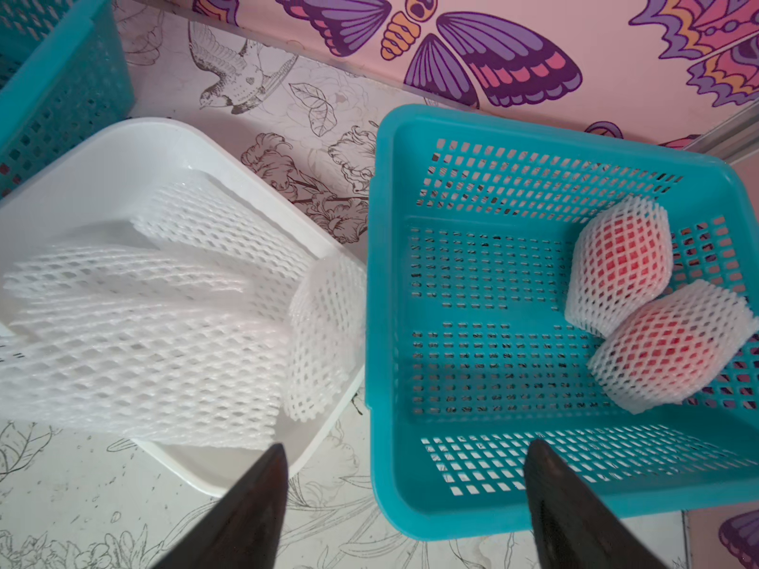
Left/right direction to push the smooth white plastic tub at x=81, y=198 to the teal perforated plastic basket at x=489, y=190: right.
Gripper direction (vertical, image) to get closer to the teal perforated plastic basket at x=489, y=190: up.
